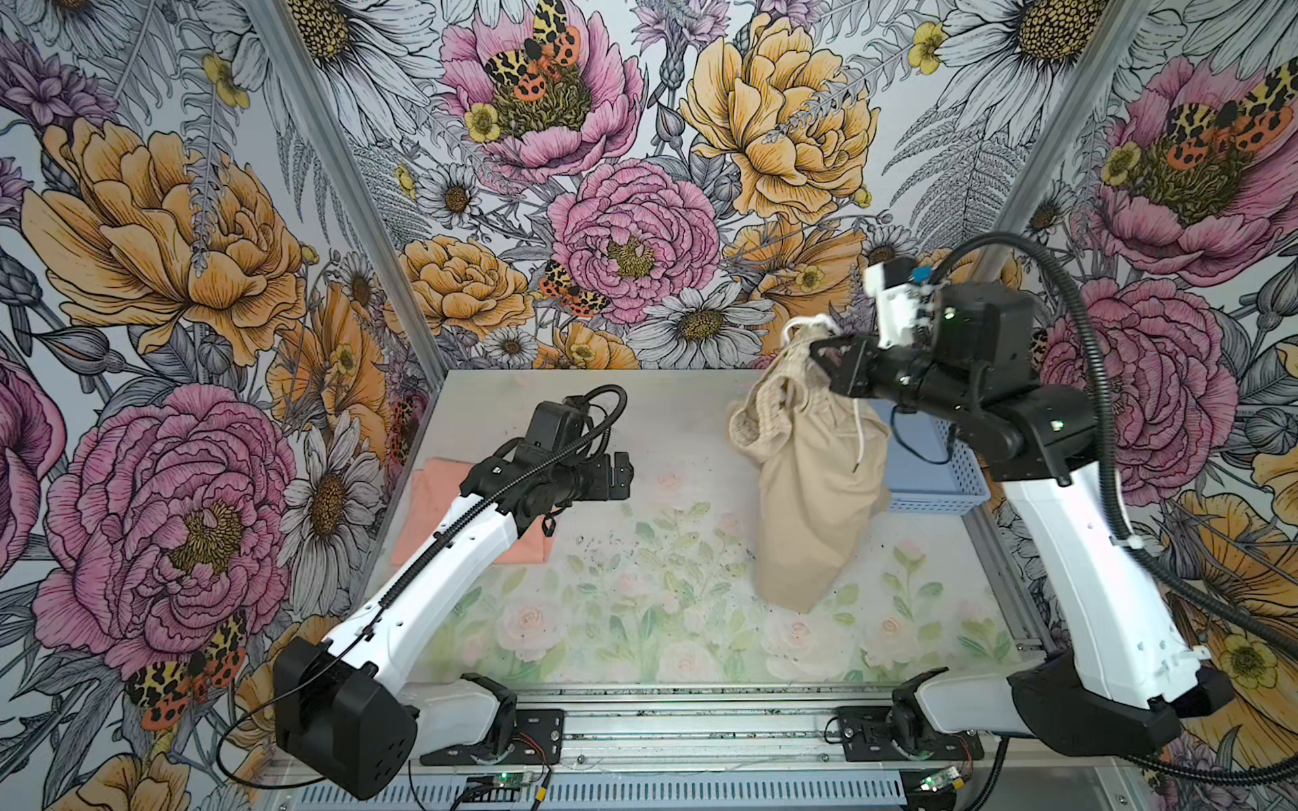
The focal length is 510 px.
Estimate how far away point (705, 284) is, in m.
1.090
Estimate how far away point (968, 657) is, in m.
0.842
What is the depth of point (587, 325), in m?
1.170
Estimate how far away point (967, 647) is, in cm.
84.1
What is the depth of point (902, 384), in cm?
50.0
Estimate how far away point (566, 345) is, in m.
1.220
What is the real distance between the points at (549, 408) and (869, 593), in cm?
65.2
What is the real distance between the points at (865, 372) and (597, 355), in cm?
80.3
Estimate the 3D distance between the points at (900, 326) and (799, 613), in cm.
54.7
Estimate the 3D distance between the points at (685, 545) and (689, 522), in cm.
5.1
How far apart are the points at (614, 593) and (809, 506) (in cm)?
38.1
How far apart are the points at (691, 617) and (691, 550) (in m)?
0.123
